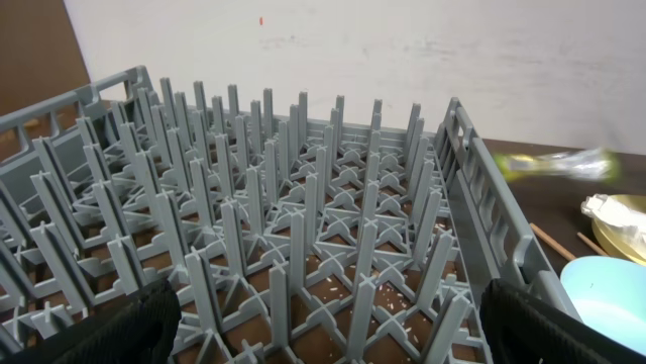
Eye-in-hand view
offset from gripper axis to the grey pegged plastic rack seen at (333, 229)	Right by 0.008 metres, down by 0.120 metres.
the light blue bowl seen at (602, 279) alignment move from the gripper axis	Right by 0.239 metres, down by 0.126 metres.
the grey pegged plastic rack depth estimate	0.339 metres.
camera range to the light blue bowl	0.280 metres.
